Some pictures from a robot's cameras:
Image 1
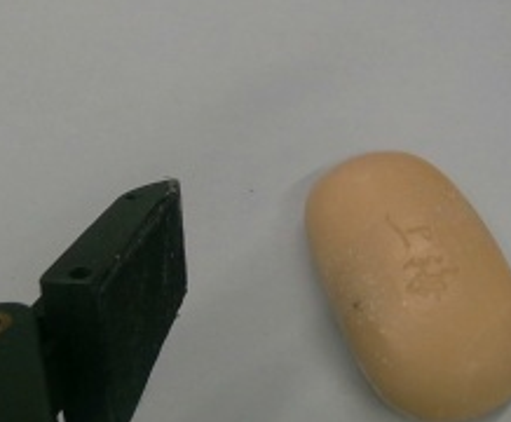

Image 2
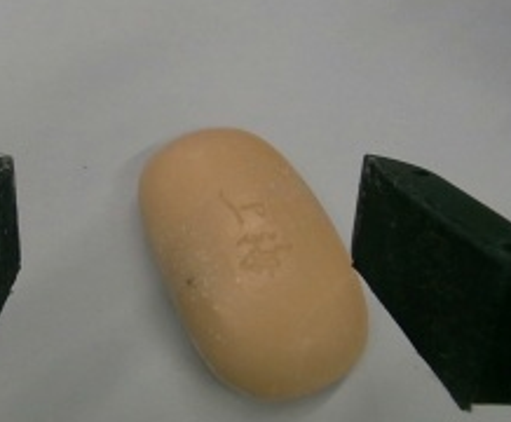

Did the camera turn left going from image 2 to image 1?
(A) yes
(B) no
A
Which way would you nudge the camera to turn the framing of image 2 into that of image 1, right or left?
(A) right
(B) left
B
